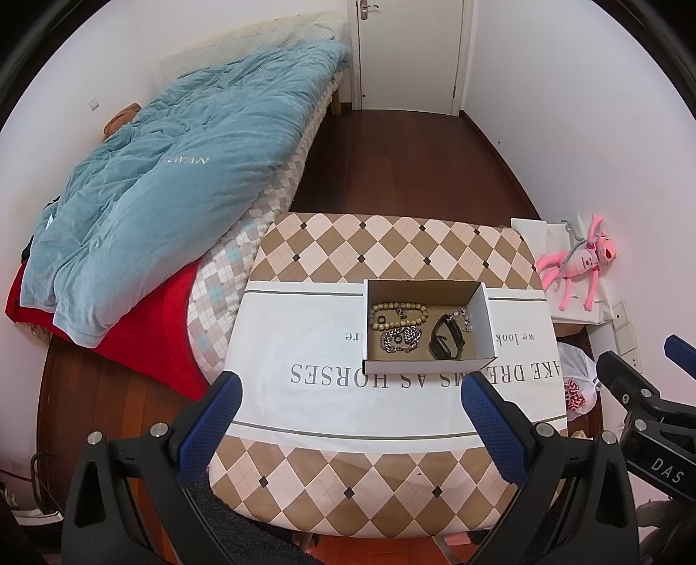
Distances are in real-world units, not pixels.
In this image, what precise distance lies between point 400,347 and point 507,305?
218mm

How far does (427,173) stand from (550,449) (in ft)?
5.066

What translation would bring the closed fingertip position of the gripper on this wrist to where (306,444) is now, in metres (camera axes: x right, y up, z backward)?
(-0.060, -0.173, -0.197)

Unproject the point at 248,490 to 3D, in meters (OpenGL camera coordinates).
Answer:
(-0.146, -0.280, -0.288)

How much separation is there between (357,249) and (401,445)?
0.345 m

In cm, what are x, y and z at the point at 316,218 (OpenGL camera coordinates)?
(-7.1, 16.1, -54.3)

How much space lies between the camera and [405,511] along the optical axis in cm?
26.9

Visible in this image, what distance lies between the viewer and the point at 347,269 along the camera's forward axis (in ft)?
1.556

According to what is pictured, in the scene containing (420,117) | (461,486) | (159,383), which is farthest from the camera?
(420,117)

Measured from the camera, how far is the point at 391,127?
1.672 meters

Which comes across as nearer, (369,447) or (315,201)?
(369,447)

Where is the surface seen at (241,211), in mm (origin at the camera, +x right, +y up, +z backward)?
(-223, 173, -499)

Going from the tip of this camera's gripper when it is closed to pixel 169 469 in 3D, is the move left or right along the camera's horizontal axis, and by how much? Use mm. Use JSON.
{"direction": "left", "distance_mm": 48}

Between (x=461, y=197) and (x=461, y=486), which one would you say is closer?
(x=461, y=486)

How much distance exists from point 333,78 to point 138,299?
5.118 feet

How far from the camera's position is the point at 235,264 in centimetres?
47.2

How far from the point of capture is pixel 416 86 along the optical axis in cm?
164.8

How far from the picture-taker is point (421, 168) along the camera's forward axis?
1381 mm

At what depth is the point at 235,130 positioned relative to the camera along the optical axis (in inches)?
18.99

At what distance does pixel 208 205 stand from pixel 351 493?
0.516 m

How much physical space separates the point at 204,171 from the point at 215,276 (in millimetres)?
203

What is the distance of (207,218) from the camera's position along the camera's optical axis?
417 mm

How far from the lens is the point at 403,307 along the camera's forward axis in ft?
1.388

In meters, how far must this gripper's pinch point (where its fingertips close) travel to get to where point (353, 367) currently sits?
0.264

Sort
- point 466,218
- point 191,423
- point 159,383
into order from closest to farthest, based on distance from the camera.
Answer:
point 191,423, point 159,383, point 466,218

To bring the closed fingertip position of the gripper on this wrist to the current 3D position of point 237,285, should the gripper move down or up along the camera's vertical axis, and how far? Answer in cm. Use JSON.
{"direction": "up", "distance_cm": 5.3}

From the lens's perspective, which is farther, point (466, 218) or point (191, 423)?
point (466, 218)
